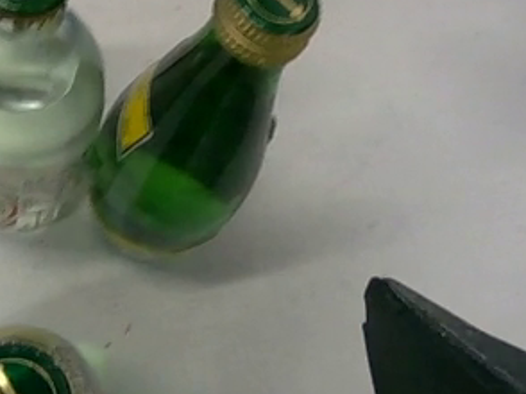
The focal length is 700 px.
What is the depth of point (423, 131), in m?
0.418
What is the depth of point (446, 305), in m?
0.384
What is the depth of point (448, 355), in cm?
10.2
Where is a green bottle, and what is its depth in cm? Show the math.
Pixel: (192, 131)
Edges: (145, 71), (271, 138)
Span in the image = √((271 - 145)² + (138 - 71)²) = 143 px
Physical span ≈ 5.1 cm
Depth = focal length · physical span / span in the image = 700 · 5.1 / 143 = 25.0 cm
